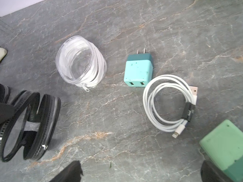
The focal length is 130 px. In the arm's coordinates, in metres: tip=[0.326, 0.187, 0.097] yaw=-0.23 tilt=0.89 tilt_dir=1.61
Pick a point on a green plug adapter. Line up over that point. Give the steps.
Green plug adapter: pixel (233, 149)
Spot straight below the gripper: (160, 161)
Offset right in the picture: about 0.080 m
Offset up in the picture: about 0.015 m
Picture right, in the arm's axes = (cos(yaw), sin(yaw)) = (cos(-0.23), sin(-0.23)) = (0.974, -0.228)
Picture up, in the arm's axes = (-sin(yaw), cos(yaw)) = (0.228, 0.974)
Move = offset right * picture right + offset up * picture up = 0.080 * (0.974, -0.228) + 0.015 * (0.228, 0.974) = (0.081, -0.004) m
Goal = tip + move = (0.326, 0.187) + (0.081, -0.004) = (0.407, 0.183) m
Length of the move = sqrt(0.081^2 + (-0.004)^2) = 0.081 m
Lined up before moving (within 0.02 m)? 0.081 >= 0.02, so no
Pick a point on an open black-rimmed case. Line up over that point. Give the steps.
Open black-rimmed case: pixel (22, 126)
Spot straight below the gripper: (160, 161)
Offset right in the picture: about -0.170 m
Offset up in the picture: about 0.040 m
Picture right, in the arm's axes = (cos(yaw), sin(yaw)) = (cos(-0.23), sin(-0.23)) = (0.974, -0.228)
Picture up, in the arm's axes = (-sin(yaw), cos(yaw)) = (0.228, 0.974)
Move = offset right * picture right + offset up * picture up = -0.170 * (0.974, -0.228) + 0.040 * (0.228, 0.974) = (-0.156, 0.078) m
Goal = tip + move = (0.326, 0.187) + (-0.156, 0.078) = (0.170, 0.265) m
Length of the move = sqrt((-0.156)^2 + 0.078^2) = 0.174 m
Lined up before moving (within 0.02 m)? 0.174 >= 0.02, so no
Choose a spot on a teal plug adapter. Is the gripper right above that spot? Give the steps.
Teal plug adapter: pixel (139, 70)
Spot straight below the gripper: (160, 161)
Offset right in the picture: about -0.021 m
Offset up in the picture: about 0.120 m
Picture right, in the arm's axes = (cos(yaw), sin(yaw)) = (cos(-0.23), sin(-0.23)) = (0.974, -0.228)
Picture up, in the arm's axes = (-sin(yaw), cos(yaw)) = (0.228, 0.974)
Move = offset right * picture right + offset up * picture up = -0.021 * (0.974, -0.228) + 0.120 * (0.228, 0.974) = (0.007, 0.122) m
Goal = tip + move = (0.326, 0.187) + (0.007, 0.122) = (0.333, 0.309) m
Length of the move = sqrt(0.007^2 + 0.122^2) = 0.122 m
Lined up (within 0.02 m)? 0.122 >= 0.02, so no
